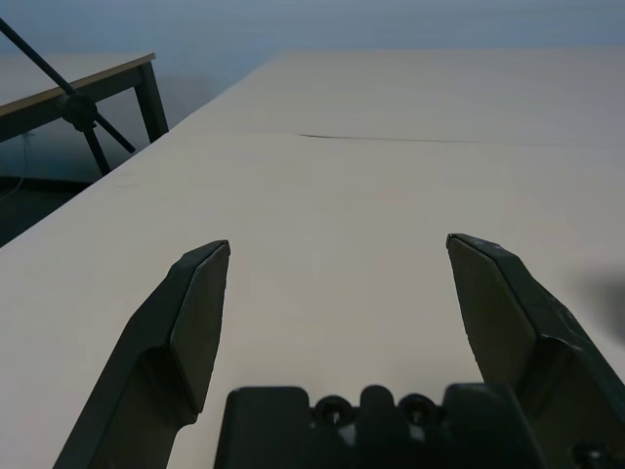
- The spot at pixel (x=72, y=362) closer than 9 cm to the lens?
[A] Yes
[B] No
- [B]
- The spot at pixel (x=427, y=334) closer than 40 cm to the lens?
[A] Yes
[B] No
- [A]
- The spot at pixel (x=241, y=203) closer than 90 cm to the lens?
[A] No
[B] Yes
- [B]
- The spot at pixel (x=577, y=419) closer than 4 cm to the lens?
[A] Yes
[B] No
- [B]
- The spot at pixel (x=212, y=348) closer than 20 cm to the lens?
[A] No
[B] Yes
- [B]
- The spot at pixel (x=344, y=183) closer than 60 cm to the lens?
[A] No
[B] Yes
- [B]
